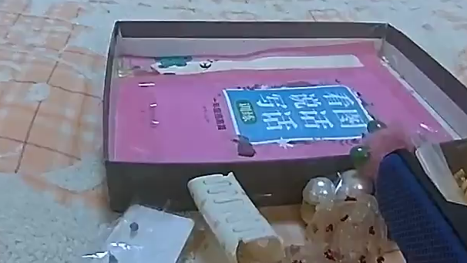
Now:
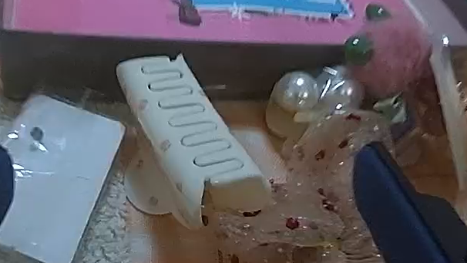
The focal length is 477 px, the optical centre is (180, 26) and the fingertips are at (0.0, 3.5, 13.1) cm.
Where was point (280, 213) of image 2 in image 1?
[292, 261]
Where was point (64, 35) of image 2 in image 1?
[151, 163]
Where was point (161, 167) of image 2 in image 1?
[216, 241]
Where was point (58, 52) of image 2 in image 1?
[147, 176]
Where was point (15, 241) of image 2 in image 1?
out of view
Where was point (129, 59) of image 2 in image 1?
[197, 177]
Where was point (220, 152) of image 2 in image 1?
[251, 223]
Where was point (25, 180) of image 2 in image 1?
[125, 252]
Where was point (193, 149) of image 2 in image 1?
[233, 223]
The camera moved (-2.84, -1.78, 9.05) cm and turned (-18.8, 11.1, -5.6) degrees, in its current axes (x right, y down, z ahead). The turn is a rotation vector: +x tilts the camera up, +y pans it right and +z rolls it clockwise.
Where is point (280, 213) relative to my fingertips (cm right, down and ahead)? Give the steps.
Match in image 1: (292, 261)
Lens distortion: too large to triangulate
Depth ≈ 13.9 cm
Right of the camera ≈ 3.1 cm
Down from the camera ≈ 5.9 cm
From the fingertips = (right, down, depth) - fingertips = (3.1, 5.9, 13.9) - (0.0, 3.5, 13.1) = (3.1, 2.4, 0.8) cm
Would the fingertips close on that exact spot? no
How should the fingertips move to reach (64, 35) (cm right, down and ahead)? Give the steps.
Match in image 1: (151, 163)
Lens distortion: too large to triangulate
Depth ≈ 17.8 cm
Right of the camera = (x - centre x) * depth / focal length = (64 - 180) * 17.8 / 477 = -4.3 cm
Down from the camera = (y - centre y) * depth / focal length = (35 - 26) * 17.8 / 477 = 0.3 cm
From the fingertips = (right, down, depth) - fingertips = (-4.3, 0.3, 17.8) - (0.0, 3.5, 13.1) = (-4.3, -3.2, 4.7) cm
Would the fingertips close on that exact spot? no
